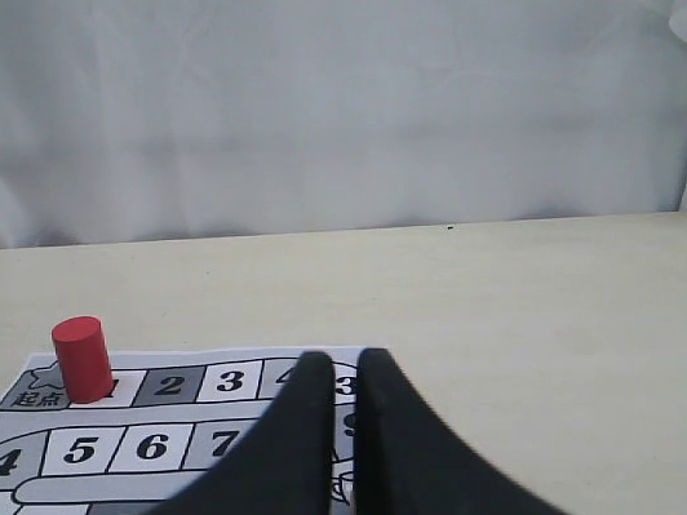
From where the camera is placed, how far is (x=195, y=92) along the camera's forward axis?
665mm

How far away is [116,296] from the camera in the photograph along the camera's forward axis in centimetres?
61.3

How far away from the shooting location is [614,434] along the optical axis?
423mm

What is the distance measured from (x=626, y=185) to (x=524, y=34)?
0.705 ft

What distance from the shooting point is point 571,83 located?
68.0 centimetres

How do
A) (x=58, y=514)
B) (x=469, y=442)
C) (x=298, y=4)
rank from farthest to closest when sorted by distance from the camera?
(x=298, y=4), (x=469, y=442), (x=58, y=514)

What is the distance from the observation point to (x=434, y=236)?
715 mm

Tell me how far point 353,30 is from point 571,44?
0.224 meters

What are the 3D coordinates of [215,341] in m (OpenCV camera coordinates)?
(-0.108, 0.071, 0.534)

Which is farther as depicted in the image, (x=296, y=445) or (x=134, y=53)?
(x=134, y=53)

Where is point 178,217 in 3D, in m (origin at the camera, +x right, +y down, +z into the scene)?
(-0.190, -0.046, 0.728)

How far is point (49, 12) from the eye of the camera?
624mm

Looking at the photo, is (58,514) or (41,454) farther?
(41,454)

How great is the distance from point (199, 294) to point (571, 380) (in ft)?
1.107

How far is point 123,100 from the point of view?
66.5 cm

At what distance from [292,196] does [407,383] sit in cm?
63.3

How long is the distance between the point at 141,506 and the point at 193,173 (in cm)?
40.8

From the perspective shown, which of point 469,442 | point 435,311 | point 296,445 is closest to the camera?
point 296,445

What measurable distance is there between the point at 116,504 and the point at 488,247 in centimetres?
44.9

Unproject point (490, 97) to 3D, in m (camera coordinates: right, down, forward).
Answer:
(0.156, -0.171, 0.683)

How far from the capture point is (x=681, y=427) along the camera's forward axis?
427 millimetres

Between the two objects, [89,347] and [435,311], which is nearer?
[89,347]

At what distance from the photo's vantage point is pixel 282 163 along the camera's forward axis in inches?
27.70
